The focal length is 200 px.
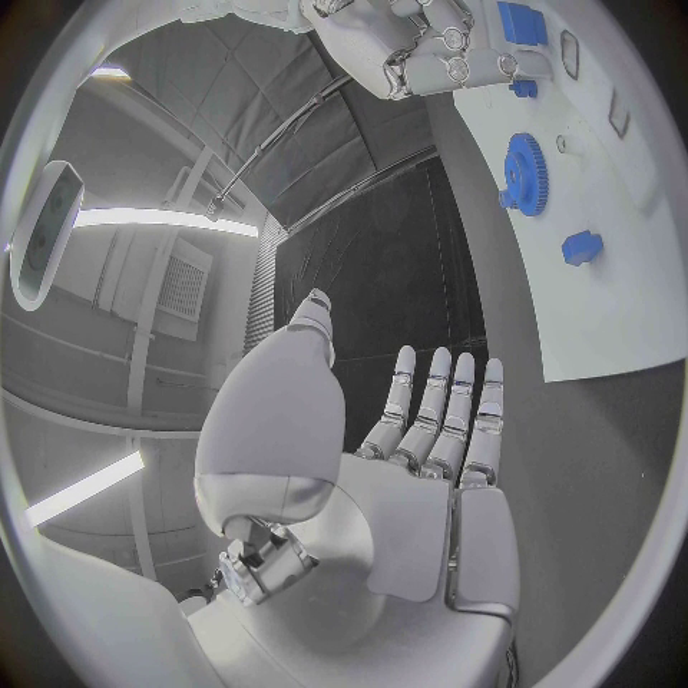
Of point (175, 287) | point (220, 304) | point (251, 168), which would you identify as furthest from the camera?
point (220, 304)

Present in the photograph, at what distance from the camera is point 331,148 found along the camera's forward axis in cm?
98.0

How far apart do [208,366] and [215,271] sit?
987mm

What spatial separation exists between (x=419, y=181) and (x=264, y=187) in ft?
3.489

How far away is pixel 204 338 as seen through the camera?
2.087 meters

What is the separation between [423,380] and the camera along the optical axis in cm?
72.9

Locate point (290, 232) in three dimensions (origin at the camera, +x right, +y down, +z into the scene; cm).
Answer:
(-45.6, -74.7, 148.3)

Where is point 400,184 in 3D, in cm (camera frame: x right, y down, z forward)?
(29.4, -68.1, 87.4)

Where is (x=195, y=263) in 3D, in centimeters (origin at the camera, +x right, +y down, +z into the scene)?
(-186.0, -81.7, 193.4)

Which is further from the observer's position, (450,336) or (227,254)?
(227,254)

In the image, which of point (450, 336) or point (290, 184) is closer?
point (450, 336)

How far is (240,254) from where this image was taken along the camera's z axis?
233.5 cm

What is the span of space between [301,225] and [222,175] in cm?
168.2

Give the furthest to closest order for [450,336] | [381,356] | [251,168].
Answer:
[251,168], [381,356], [450,336]

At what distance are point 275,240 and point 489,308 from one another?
1807 mm

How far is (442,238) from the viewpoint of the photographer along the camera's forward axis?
727mm

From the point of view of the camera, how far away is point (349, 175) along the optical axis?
3.662ft

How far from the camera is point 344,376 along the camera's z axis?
3.233 feet

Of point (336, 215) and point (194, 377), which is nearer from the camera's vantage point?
point (336, 215)

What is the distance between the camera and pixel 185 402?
189.4 cm

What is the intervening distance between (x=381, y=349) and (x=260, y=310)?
1.226 meters

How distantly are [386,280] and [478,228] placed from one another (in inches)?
22.08

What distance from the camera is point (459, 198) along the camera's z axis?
424 millimetres
